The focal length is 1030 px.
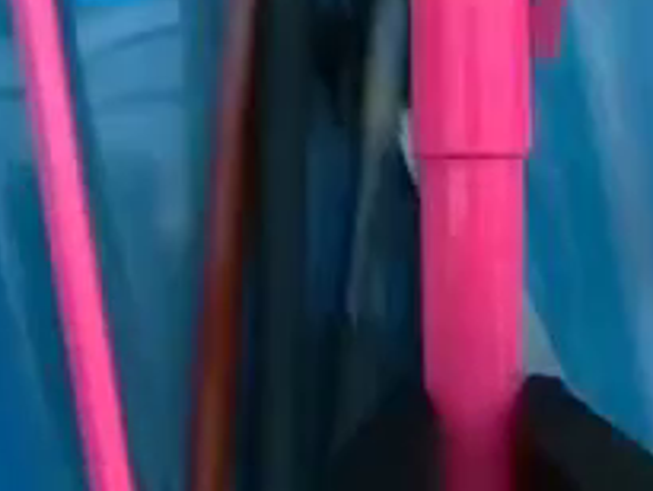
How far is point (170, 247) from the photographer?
21.0 centimetres

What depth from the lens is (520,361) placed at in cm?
10.1

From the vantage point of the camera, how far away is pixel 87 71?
205mm

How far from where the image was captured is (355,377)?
209 mm

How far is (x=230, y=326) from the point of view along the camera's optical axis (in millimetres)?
202

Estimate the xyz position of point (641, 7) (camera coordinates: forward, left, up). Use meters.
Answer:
(0.221, -0.069, 0.052)

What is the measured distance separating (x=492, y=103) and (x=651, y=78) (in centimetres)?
14.0

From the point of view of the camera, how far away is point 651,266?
233 millimetres

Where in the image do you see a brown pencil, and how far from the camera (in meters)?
[234, 192], 0.204 meters

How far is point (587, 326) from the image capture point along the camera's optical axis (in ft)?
0.78

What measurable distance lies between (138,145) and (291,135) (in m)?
0.03

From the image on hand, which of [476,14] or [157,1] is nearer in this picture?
[476,14]

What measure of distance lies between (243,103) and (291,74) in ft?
0.04

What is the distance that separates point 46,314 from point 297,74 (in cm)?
6.8

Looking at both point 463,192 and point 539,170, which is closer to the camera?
point 463,192

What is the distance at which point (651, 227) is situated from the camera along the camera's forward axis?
231 millimetres

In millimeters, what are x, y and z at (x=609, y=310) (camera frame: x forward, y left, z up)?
(237, -66, -15)

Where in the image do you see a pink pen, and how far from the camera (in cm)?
[469, 33], 9.7 cm
